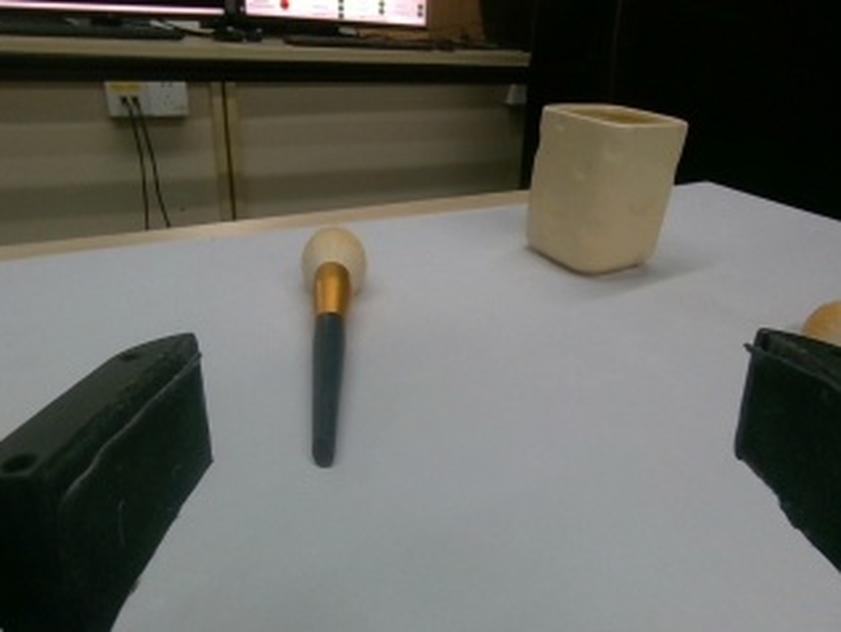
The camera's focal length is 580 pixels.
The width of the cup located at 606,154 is 9.8 cm.
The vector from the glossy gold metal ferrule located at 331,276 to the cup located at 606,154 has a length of 19.7 cm.
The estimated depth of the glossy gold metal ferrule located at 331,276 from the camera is 33.2 cm.
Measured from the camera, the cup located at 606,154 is 37.6 cm away.
